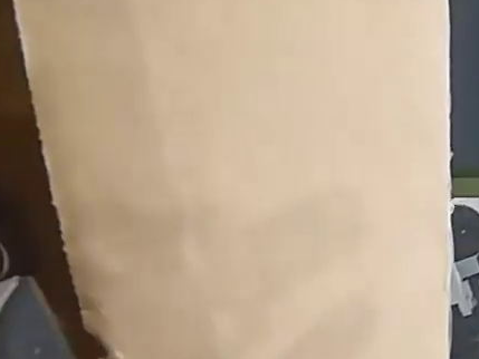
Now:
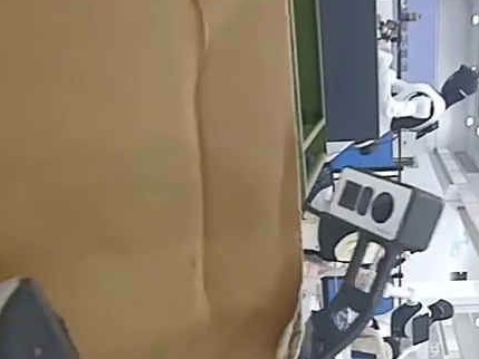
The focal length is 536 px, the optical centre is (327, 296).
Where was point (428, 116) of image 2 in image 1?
out of view
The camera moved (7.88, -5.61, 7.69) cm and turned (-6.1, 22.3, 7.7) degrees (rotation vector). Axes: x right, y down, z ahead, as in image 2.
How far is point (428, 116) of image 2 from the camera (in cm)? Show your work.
Match in image 1: out of view, so can't triangulate
Depth by eye ≈ 303.8 cm
